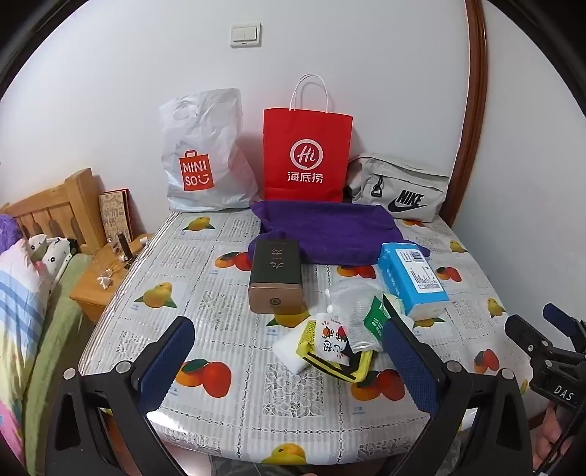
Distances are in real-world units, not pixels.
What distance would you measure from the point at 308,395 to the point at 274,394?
4.4 cm

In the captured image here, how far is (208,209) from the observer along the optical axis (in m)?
0.577

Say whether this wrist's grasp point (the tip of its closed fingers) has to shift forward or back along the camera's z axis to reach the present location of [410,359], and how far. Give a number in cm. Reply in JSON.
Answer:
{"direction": "back", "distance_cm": 5.4}

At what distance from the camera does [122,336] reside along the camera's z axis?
0.917 ft

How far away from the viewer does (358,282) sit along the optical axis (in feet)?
1.006

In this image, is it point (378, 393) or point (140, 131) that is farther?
point (140, 131)

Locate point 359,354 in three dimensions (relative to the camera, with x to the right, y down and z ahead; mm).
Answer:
(94, 134, 269)

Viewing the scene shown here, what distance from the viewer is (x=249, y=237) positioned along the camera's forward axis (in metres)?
0.511

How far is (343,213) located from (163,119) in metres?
0.548

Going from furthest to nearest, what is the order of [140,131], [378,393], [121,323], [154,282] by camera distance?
[140,131] → [154,282] → [121,323] → [378,393]

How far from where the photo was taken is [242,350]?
0.984 feet

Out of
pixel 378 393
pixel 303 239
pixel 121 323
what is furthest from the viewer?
pixel 303 239

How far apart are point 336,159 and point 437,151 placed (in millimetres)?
443

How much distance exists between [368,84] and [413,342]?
731 millimetres

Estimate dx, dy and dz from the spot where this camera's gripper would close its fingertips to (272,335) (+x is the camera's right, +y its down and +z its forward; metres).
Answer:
(-0.025, 0.087, 0.192)

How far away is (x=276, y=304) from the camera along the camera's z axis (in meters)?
0.340

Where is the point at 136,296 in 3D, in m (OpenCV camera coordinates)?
(-0.288, 0.079, 0.347)

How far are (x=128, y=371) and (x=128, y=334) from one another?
31.8 cm

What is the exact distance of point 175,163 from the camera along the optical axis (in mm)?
488

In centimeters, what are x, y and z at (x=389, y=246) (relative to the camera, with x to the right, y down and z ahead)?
(20.1, -1.7, 42.0)

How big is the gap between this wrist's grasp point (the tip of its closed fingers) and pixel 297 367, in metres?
0.185

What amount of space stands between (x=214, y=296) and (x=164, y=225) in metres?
0.300

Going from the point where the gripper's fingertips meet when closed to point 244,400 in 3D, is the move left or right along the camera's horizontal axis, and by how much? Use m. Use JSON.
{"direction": "left", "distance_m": 0.057}

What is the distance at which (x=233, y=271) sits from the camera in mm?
423

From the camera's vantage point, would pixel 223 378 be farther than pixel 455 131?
No

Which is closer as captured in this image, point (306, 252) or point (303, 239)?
point (306, 252)

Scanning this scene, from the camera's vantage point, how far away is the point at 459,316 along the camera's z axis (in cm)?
35.1
